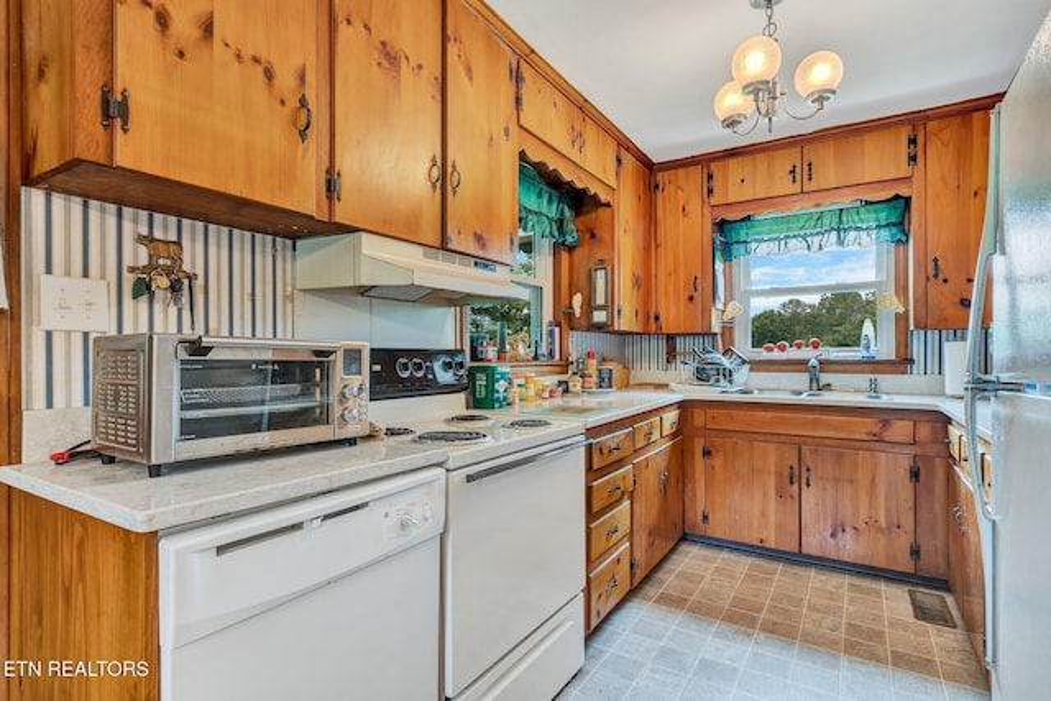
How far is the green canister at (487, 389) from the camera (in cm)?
236.5
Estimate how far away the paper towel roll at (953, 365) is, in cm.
281.1
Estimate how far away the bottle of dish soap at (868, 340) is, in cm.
324.8
